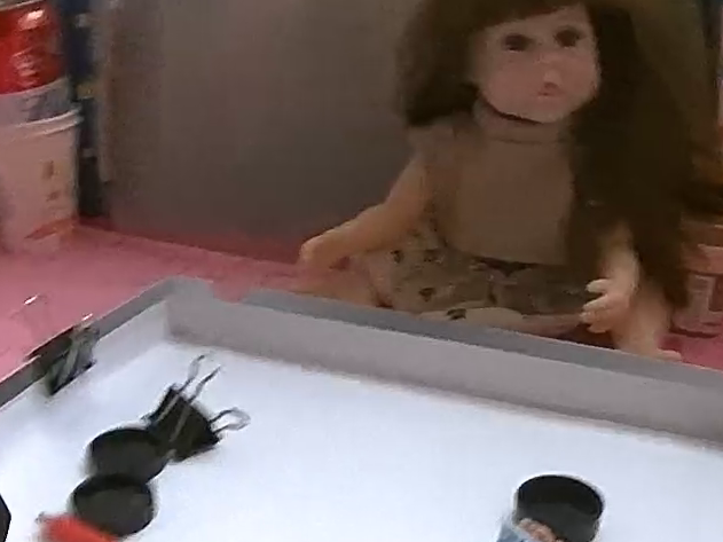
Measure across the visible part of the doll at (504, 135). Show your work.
Real span ≈ 17.3 cm
Opposite edges: (401, 94), (694, 213)
Span in pixels = sqrt((694 - 401)^2 + (213 - 94)^2) = 316 px
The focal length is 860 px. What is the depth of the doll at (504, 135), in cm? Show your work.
Distance from the camera = focal length * real span / span in pixels = 860 * 17.3 / 316 = 47.1 cm
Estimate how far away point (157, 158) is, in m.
0.581
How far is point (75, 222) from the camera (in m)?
0.597
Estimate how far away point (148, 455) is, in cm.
33.7
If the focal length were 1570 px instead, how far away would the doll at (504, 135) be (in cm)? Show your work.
Distance from the camera = focal length * real span / span in pixels = 1570 * 17.3 / 316 = 86.0 cm
